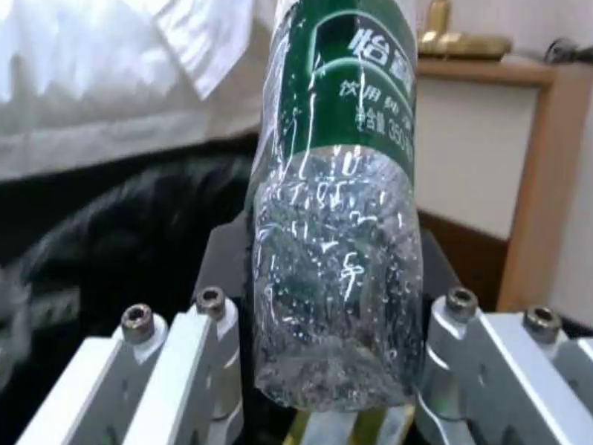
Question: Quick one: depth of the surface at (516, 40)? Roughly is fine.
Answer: About 77cm

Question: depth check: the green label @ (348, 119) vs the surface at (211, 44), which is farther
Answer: The surface at (211, 44)

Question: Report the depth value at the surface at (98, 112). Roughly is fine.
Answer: About 45cm

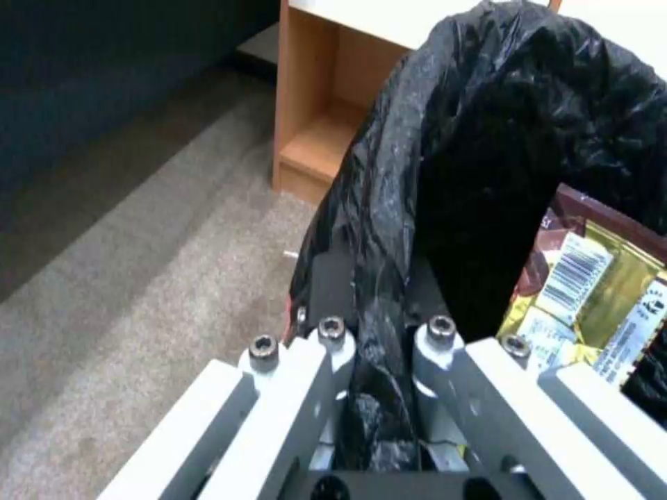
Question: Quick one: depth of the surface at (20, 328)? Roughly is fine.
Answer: About 45cm

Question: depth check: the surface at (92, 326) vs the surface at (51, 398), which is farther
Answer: The surface at (92, 326)

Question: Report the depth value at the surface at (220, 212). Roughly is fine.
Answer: About 64cm

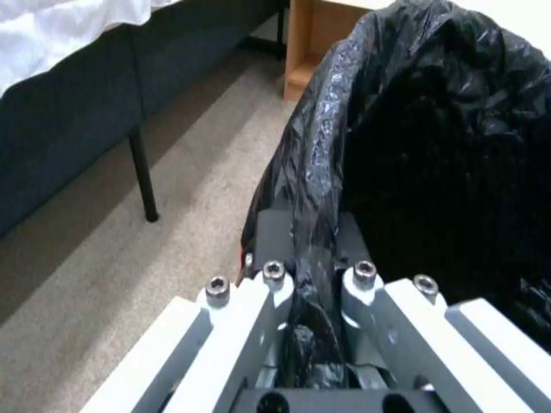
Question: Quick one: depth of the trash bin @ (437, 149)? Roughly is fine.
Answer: About 19cm

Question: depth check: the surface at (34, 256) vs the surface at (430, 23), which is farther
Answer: The surface at (34, 256)

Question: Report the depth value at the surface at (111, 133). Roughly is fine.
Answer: About 45cm

